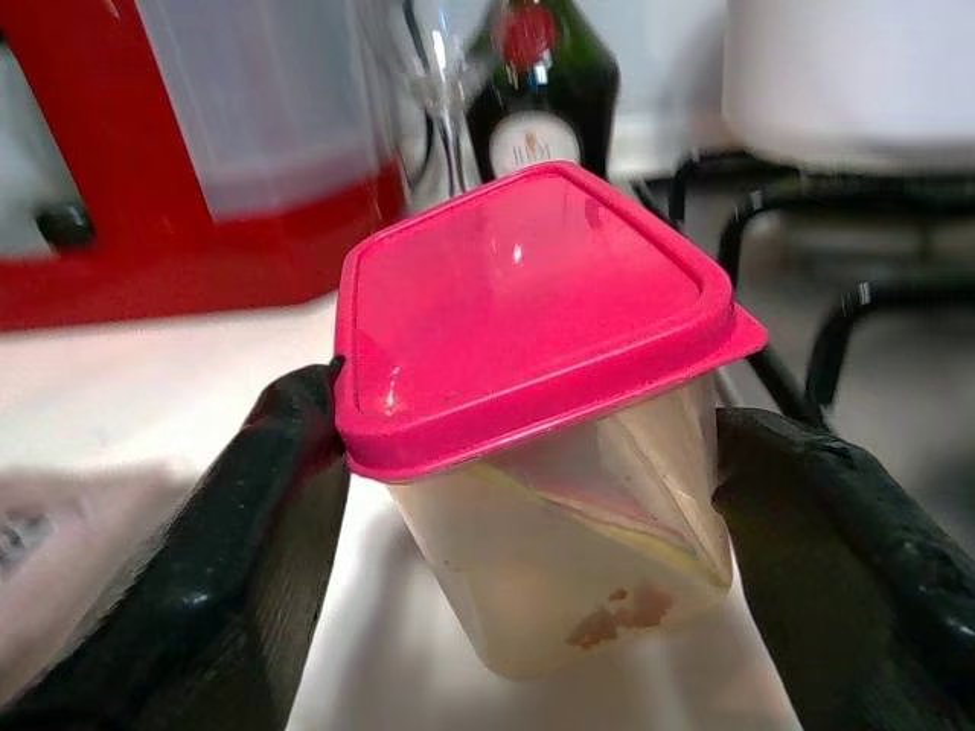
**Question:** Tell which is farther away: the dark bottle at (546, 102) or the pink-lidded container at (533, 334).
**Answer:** dark bottle

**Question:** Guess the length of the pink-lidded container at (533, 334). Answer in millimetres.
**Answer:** 107

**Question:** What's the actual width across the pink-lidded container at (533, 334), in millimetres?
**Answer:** 55

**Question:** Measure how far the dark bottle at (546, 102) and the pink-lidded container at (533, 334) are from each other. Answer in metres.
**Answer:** 0.307

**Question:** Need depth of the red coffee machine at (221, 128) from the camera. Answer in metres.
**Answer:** 0.284

